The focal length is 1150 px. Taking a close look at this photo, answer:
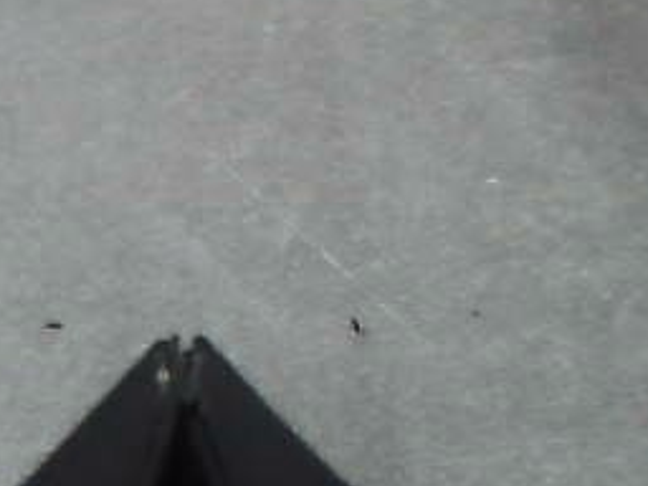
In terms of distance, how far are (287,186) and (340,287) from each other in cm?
4.1

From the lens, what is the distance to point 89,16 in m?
0.377

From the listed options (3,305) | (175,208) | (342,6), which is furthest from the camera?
(342,6)

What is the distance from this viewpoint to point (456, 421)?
251 mm

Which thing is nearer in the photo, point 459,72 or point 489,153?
point 489,153

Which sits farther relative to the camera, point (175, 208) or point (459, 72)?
point (459, 72)

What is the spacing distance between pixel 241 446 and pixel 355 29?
281 millimetres

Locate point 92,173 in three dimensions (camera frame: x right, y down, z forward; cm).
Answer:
(-6.4, -1.9, 31.3)

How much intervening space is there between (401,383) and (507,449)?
26 millimetres

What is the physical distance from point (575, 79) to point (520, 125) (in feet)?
0.100

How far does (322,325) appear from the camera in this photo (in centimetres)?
27.1

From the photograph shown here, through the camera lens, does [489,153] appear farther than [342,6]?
No

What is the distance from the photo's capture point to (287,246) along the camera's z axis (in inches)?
11.47

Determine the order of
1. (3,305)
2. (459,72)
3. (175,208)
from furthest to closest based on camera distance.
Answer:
(459,72), (175,208), (3,305)

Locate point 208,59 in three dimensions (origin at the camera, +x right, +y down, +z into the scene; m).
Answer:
(-0.036, -0.058, 0.357)

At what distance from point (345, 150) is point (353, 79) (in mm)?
36

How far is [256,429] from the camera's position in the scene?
0.353 ft

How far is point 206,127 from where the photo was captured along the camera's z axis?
12.98 inches

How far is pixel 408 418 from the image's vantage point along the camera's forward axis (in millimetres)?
252

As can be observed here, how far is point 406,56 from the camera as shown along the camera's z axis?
35.9 cm

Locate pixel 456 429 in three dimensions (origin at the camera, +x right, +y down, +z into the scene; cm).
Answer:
(2.7, 3.8, 25.0)

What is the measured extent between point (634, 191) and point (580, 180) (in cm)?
1.3

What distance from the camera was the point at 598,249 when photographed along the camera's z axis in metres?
0.293
